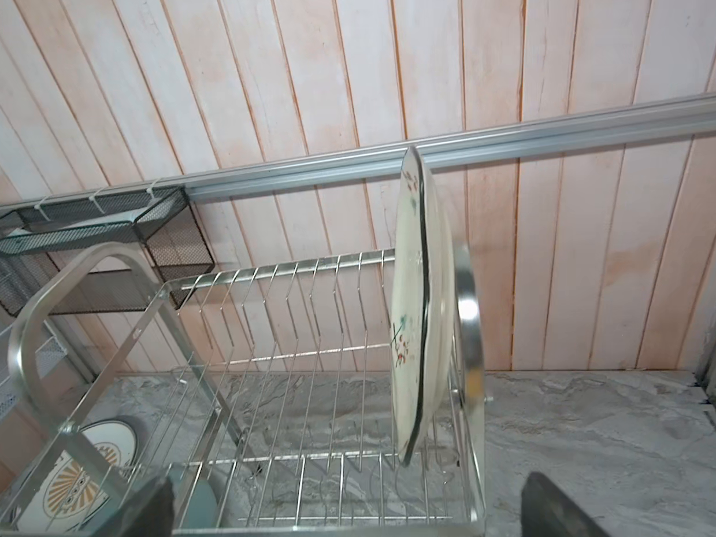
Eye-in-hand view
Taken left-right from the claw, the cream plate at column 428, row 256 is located 4.6 cm to the right.
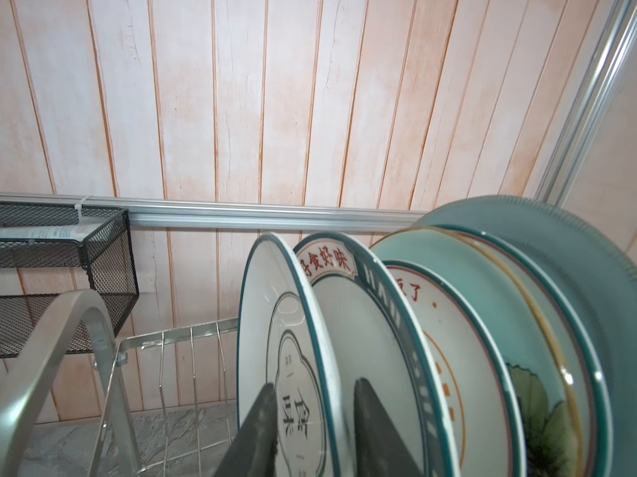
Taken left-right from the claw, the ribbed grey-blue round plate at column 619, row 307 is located 16.3 cm to the right.
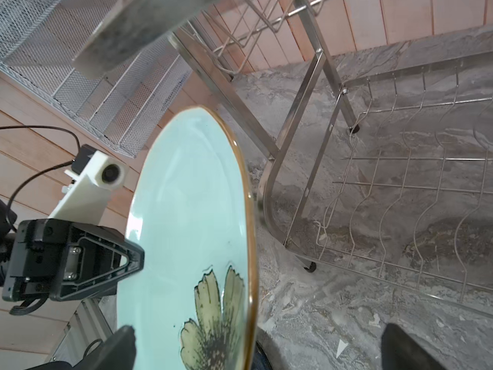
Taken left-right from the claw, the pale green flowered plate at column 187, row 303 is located 4.7 cm to the left.
